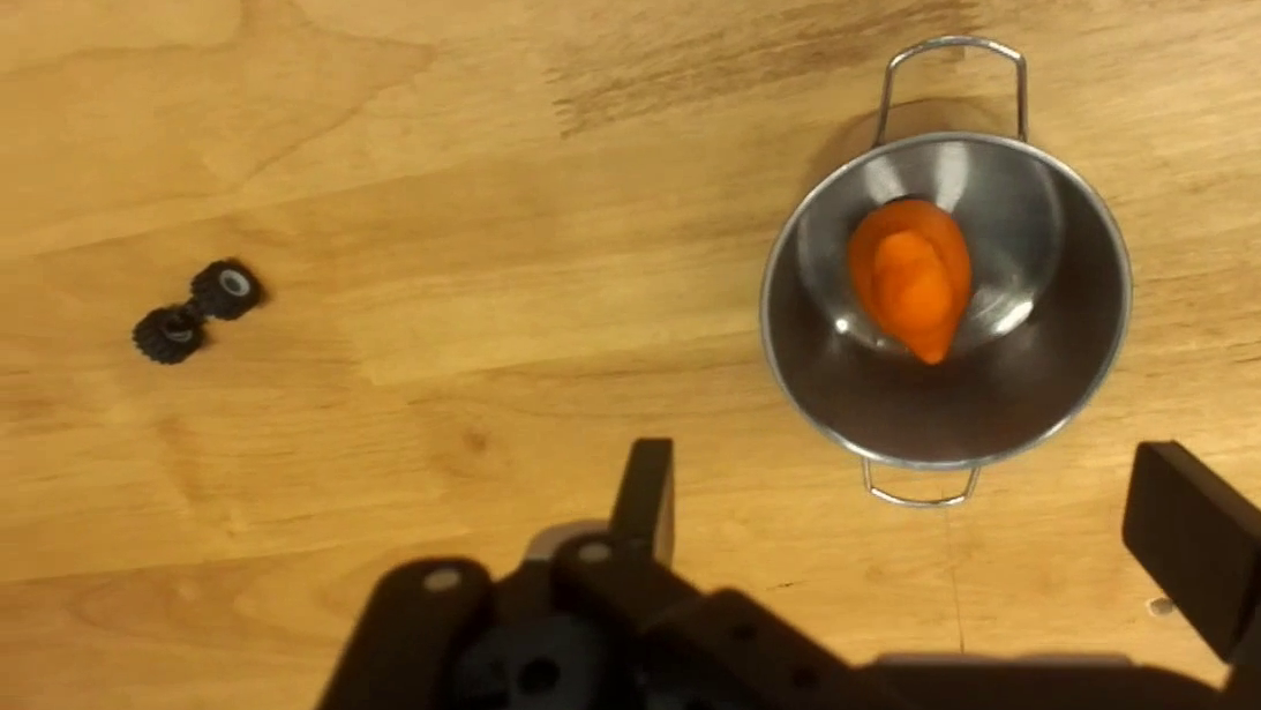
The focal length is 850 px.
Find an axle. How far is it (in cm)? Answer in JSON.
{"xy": [196, 309], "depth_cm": 33.1}
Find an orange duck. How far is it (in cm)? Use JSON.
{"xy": [910, 284], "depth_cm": 25.1}
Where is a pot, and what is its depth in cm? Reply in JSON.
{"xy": [1027, 394], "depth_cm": 27.0}
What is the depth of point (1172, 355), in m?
0.295
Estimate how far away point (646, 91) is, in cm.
27.5
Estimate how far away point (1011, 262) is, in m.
0.281
